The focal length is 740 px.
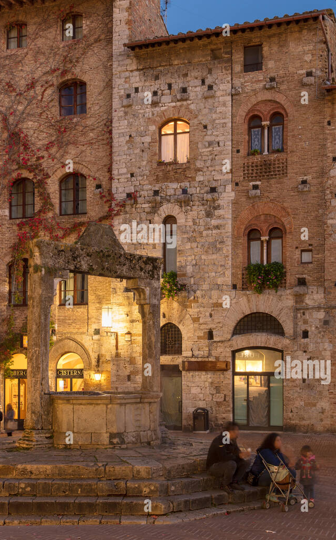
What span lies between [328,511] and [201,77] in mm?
17682

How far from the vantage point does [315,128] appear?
24.9m

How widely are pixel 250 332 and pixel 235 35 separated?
10.3m

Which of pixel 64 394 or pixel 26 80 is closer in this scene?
pixel 64 394

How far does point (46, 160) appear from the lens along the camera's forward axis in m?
28.5

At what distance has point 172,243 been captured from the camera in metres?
26.5

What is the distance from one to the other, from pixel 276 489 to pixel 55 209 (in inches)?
688

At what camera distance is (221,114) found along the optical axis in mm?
25979

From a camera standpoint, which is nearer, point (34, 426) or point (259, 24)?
point (34, 426)

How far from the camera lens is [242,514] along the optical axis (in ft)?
40.6

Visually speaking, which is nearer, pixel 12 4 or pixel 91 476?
pixel 91 476

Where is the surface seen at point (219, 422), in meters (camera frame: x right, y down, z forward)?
(1.73, 5.17, 25.21)

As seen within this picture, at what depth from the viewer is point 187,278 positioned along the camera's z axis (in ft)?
85.6

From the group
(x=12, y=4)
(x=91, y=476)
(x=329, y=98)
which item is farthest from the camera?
(x=12, y=4)

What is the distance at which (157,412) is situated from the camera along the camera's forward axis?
15.7 metres

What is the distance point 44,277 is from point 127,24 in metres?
15.4

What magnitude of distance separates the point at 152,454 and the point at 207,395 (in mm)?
11353

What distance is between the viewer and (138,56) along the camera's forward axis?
2715cm

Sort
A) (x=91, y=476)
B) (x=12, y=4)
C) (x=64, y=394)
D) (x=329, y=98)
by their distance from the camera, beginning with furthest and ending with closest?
1. (x=12, y=4)
2. (x=329, y=98)
3. (x=64, y=394)
4. (x=91, y=476)

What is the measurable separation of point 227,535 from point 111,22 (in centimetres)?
2185

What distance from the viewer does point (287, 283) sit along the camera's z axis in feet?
81.8

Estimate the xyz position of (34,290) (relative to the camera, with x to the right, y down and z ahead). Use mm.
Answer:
(-2730, 418, 15089)

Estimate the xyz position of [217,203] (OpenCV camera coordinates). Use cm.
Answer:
(173, -234, 2587)
